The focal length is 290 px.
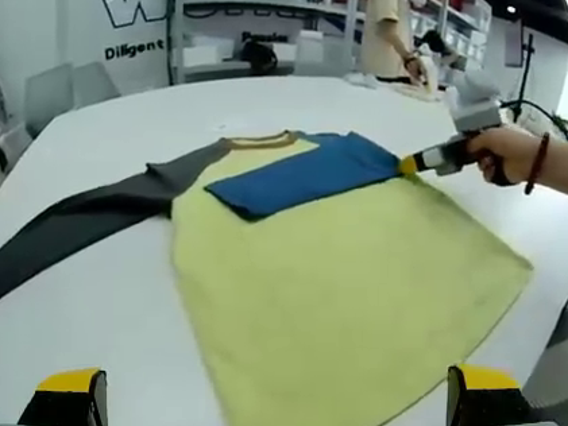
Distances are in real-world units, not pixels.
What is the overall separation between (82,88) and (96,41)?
0.711m

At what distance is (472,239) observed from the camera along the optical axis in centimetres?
29.4

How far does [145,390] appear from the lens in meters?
0.142

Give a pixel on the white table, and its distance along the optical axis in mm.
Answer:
[112,326], 177 mm

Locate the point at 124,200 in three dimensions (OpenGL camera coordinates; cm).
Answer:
(-18.3, 1.9, -29.5)

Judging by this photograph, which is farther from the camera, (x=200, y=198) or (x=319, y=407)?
(x=200, y=198)

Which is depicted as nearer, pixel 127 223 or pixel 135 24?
pixel 127 223

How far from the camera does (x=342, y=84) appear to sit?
1103mm

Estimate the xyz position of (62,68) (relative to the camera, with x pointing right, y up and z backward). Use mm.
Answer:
(-1459, 1036, -1307)

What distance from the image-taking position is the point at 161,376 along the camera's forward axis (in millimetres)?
152

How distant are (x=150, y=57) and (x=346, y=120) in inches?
90.14

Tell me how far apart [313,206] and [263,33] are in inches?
111.33

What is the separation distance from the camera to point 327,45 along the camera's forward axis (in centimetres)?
222.6

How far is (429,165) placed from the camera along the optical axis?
0.346 metres

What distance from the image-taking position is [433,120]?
78.1cm

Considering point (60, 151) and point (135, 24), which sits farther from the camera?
point (135, 24)

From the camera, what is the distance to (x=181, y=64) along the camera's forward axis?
1748 millimetres

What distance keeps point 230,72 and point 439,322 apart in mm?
2319
